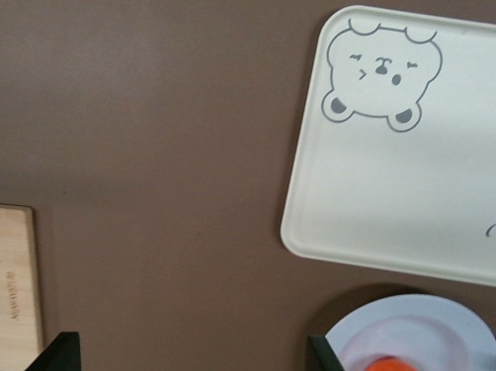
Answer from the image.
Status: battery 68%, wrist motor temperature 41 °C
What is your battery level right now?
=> My battery is at 68%.
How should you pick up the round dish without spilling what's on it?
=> Grip the rim and keep it level.
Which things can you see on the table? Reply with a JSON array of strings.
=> ["tray with a bear drawing", "round plate", "orange object", "wooden board"]
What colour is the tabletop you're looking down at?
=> The tabletop is brown.
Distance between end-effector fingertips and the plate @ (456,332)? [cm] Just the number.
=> 42.5
